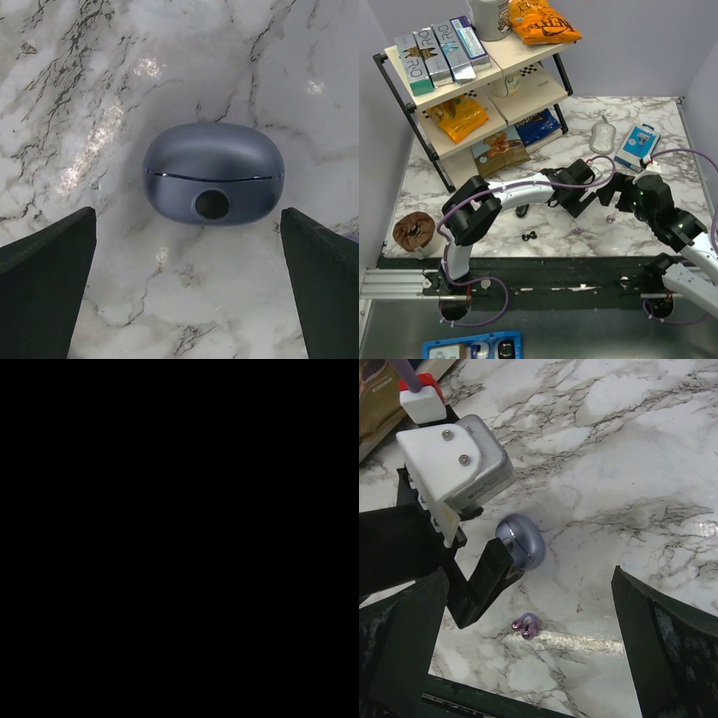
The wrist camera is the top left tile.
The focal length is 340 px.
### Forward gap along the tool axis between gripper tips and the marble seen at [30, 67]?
2.1 inches

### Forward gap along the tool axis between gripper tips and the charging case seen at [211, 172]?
0.3 inches

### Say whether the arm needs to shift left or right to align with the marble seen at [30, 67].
left

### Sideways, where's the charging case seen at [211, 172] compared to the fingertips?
0.4 inches right

